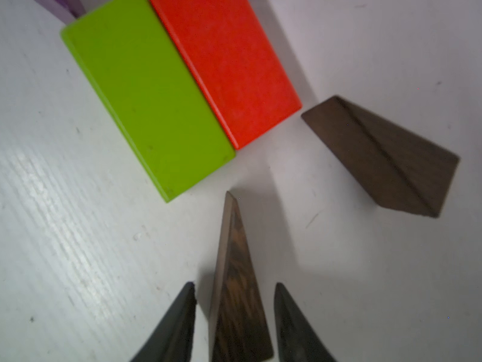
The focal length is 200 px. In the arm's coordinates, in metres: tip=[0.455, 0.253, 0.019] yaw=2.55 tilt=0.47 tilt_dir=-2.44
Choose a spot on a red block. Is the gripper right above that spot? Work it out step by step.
Red block: at (214, 29)
Going straight down, the gripper lands at: (231, 295)
Error right in the picture ≈ -0.010 m
Error up in the picture ≈ 0.098 m
Picture right, in the arm's axes = (cos(yaw), sin(yaw)) = (cos(2.55), sin(2.55)) = (-0.830, 0.558)
Picture up, in the arm's axes = (-sin(yaw), cos(yaw)) = (-0.558, -0.830)
Move = error right × picture right + error up × picture up = -0.010 × (-0.830, 0.558) + 0.098 × (-0.558, -0.830) = (-0.046, -0.087) m
New position = tip + move = (0.455, 0.253) + (-0.046, -0.087) = (0.409, 0.166) m
Distance to move = √((-0.046)² + (-0.087)²) = 0.098 m
Lined up (within 0.02 m)? 0.098 ≥ 0.02, so no
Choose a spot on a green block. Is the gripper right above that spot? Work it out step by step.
Green block: at (120, 44)
Going straight down, the gripper lands at: (231, 295)
Error right in the picture ≈ -0.040 m
Error up in the picture ≈ 0.091 m
Picture right, in the arm's axes = (cos(yaw), sin(yaw)) = (cos(2.55), sin(2.55)) = (-0.830, 0.558)
Picture up, in the arm's axes = (-sin(yaw), cos(yaw)) = (-0.558, -0.830)
Move = error right × picture right + error up × picture up = -0.040 × (-0.830, 0.558) + 0.091 × (-0.558, -0.830) = (-0.018, -0.098) m
New position = tip + move = (0.455, 0.253) + (-0.018, -0.098) = (0.437, 0.155) m
Distance to move = √((-0.018)² + (-0.098)²) = 0.100 m
Lined up (within 0.02 m)? 0.100 ≥ 0.02, so no
